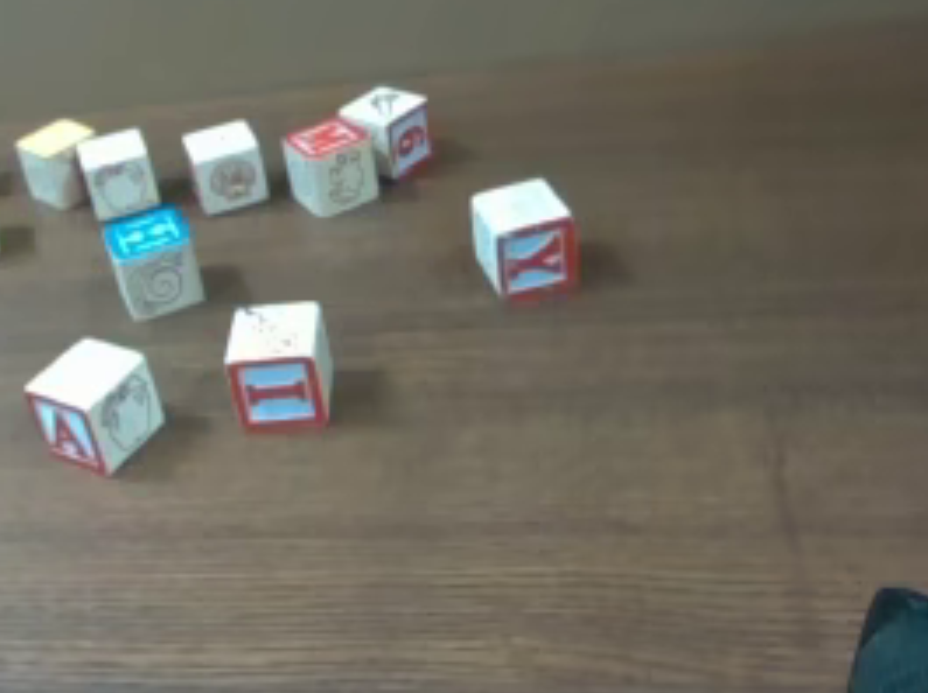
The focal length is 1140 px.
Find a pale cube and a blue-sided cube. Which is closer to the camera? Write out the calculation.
Pale cube: pixel (92, 393), depth ≈ 36.4 cm
Blue-sided cube: pixel (148, 236), depth ≈ 44.1 cm
Compare the depths: 36.4 < 44.1
Answer: pale cube
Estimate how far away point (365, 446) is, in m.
0.364
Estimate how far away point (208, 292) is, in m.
0.459
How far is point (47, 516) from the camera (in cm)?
36.0
